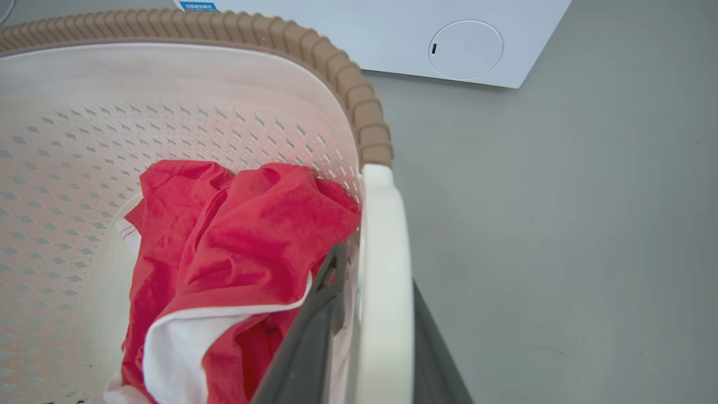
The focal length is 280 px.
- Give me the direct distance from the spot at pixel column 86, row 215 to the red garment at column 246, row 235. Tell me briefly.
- It comes to 19.6 centimeters.
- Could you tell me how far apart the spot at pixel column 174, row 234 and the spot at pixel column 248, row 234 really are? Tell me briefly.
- Somewhere around 8.6 centimeters.
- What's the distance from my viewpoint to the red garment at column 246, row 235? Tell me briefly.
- 12.7 centimeters, roughly.
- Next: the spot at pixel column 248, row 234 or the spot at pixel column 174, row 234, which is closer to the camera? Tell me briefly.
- That's the spot at pixel column 248, row 234.
